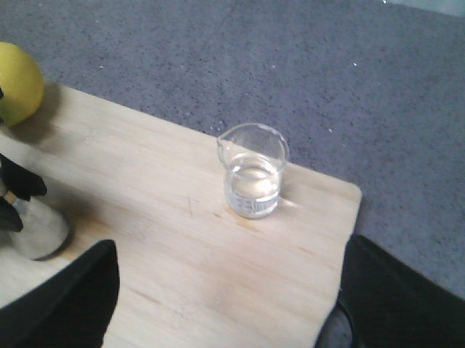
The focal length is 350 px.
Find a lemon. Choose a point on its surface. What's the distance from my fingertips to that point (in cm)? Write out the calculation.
Where the fingertips would meet: at (237, 262), depth ~ 11.7 cm
Lemon: at (22, 80), depth ~ 31.0 cm
Ahead = object depth - fingertip depth = 31.0 - 11.7 = 19.3 cm
Right of the fingertips ~ -18.5 cm
Down from the fingertips ~ -10.6 cm
Total distance = sqrt(ahead**2 + right**2 + down**2) = sqrt(19.3**2 + (-18.5)**2 + (-10.6)**2) = 28.8 cm
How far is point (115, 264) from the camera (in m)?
0.11
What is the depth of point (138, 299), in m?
0.24
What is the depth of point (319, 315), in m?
0.24
